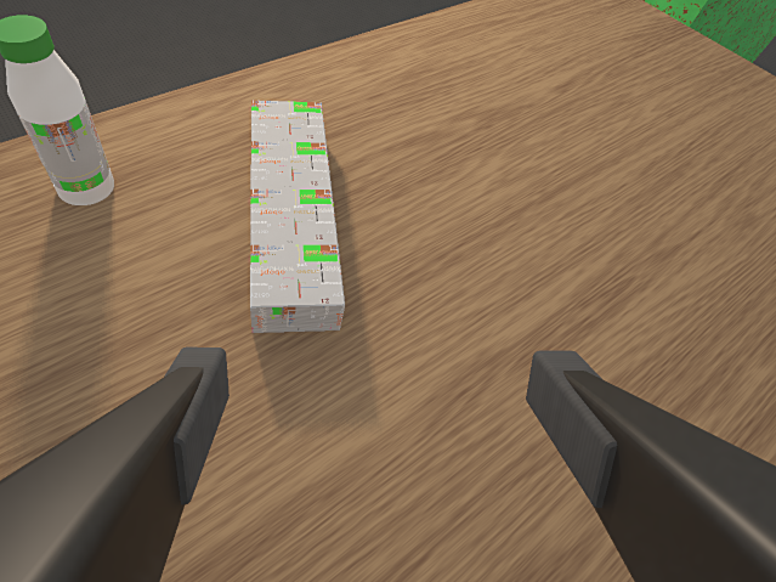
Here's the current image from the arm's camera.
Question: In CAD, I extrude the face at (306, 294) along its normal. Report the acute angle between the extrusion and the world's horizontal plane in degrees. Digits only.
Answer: 90

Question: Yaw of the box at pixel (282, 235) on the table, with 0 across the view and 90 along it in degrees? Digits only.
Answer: 82

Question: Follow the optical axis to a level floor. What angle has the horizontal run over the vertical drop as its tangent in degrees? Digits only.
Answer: 36

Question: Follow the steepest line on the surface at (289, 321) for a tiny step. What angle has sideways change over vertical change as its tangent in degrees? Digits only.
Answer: 0

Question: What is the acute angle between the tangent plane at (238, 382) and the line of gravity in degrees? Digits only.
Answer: 90

